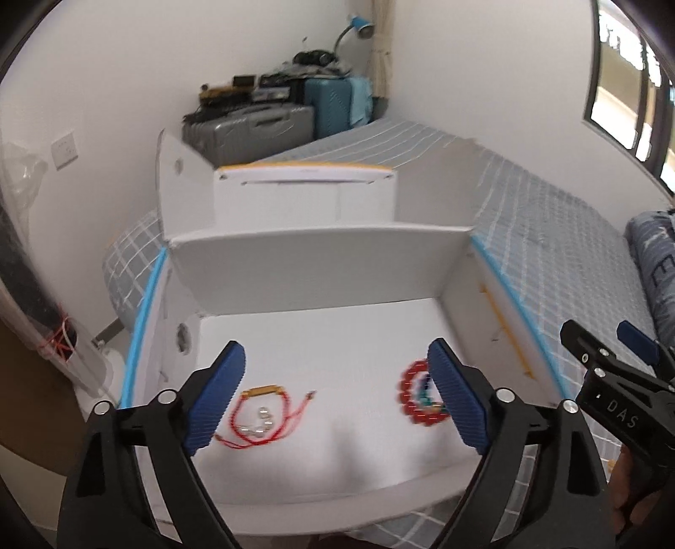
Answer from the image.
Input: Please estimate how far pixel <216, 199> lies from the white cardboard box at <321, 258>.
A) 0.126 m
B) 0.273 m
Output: B)
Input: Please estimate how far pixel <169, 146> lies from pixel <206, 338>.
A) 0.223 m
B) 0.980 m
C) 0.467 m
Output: A)
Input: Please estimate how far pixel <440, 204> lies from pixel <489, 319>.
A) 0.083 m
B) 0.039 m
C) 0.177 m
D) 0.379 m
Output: C)
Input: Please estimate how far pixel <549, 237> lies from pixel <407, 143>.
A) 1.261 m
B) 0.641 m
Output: B)
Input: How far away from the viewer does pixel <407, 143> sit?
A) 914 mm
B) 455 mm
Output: A)
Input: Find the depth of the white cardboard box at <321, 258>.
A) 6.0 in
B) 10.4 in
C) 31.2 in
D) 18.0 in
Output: B)
